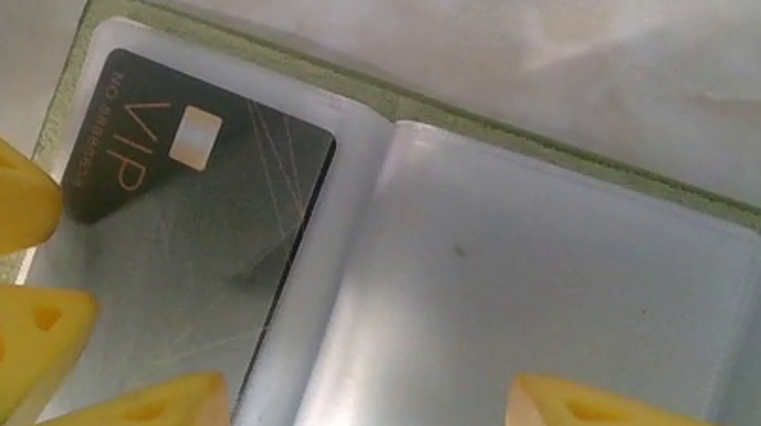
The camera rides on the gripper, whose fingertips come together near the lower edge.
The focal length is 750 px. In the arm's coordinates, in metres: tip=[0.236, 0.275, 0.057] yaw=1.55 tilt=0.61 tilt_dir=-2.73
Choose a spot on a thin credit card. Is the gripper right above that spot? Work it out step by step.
Thin credit card: at (189, 180)
Going straight down, the gripper lands at: (428, 354)
Gap right in the picture ≈ -0.046 m
Gap up in the picture ≈ 0.030 m
Picture right, in the arm's axes = (cos(yaw), sin(yaw)) = (cos(1.55), sin(1.55)) = (0.021, 1.000)
Picture up, in the arm's axes = (-sin(yaw), cos(yaw)) = (-1.000, 0.021)
Move = gap right × picture right + gap up × picture up = -0.046 × (0.021, 1.000) + 0.030 × (-1.000, 0.021) = (-0.031, -0.045) m
New position = tip + move = (0.236, 0.275) + (-0.031, -0.045) = (0.205, 0.230) m
Length of the move = √((-0.031)² + (-0.045)²) = 0.055 m
Lined up (within 0.02 m)? 0.055 ≥ 0.02, so no
